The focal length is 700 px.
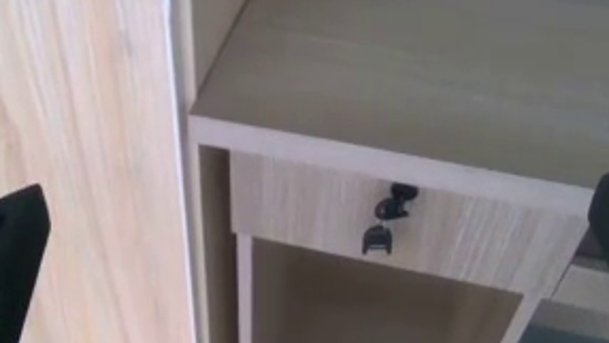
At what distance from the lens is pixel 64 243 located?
0.656 metres

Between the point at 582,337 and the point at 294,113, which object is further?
the point at 582,337

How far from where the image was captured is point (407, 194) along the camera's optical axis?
0.535 meters

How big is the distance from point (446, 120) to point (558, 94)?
0.330 ft

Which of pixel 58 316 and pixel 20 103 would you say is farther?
pixel 58 316

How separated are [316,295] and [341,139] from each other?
593 millimetres

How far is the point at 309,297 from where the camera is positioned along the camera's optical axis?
106.2cm

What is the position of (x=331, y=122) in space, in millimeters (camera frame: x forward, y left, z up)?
(526, -18, 34)

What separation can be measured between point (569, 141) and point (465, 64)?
0.352 feet

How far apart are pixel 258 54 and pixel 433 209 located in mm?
189

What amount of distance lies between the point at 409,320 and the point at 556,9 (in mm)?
545

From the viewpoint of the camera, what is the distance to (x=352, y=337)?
1021 mm

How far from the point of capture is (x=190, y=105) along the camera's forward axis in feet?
1.748

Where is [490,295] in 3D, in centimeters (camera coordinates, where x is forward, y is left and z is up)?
(78.0, -20.4, -14.0)

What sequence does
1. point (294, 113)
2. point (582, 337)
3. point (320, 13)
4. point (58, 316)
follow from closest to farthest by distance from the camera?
1. point (294, 113)
2. point (320, 13)
3. point (58, 316)
4. point (582, 337)

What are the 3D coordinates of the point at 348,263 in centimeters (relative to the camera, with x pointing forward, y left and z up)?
(111.1, -6.7, -15.0)

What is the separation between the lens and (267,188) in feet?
1.872

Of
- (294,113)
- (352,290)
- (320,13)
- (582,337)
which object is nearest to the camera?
(294,113)

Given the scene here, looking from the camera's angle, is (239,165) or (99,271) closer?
(239,165)

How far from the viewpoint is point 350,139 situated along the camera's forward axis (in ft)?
1.686

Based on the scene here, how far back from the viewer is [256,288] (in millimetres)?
717

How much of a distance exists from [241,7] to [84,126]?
17.7cm

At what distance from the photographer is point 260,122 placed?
0.521 meters
